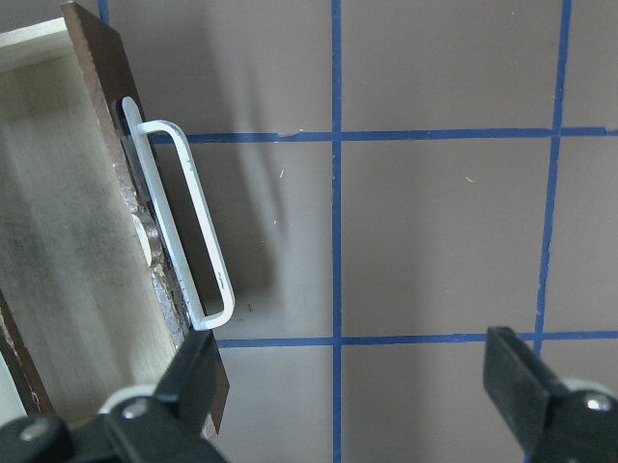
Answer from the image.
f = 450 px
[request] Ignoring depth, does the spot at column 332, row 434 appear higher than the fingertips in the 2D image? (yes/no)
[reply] no
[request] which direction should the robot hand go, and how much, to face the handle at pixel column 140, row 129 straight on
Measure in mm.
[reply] left: 150 and up: 75
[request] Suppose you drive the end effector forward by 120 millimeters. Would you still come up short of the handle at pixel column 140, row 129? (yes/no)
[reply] yes
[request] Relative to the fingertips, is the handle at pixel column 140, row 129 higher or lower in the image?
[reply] higher
